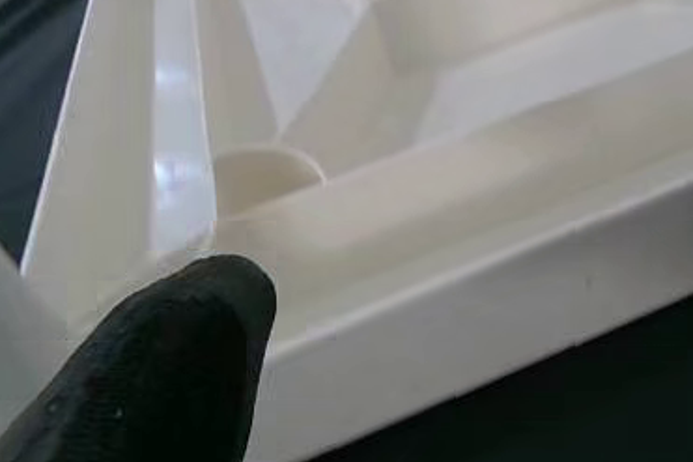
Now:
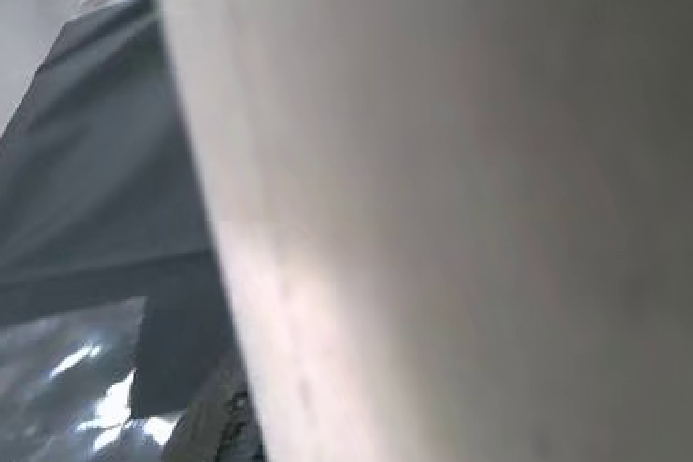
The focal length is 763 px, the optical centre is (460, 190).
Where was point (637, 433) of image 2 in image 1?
out of view
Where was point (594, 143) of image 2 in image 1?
out of view
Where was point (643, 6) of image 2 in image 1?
out of view
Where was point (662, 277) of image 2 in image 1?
out of view
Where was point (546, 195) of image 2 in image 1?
out of view
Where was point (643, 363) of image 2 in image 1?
out of view
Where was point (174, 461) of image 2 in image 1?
on the gripper
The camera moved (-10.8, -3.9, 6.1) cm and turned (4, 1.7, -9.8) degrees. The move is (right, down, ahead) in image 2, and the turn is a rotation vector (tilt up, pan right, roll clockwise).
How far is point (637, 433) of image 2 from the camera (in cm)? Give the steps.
Match in image 1: out of view, so can't triangulate
Depth ≈ 5.3 cm
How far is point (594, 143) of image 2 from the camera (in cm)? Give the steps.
Match in image 1: out of view, so can't triangulate
Depth ≈ 4.4 cm
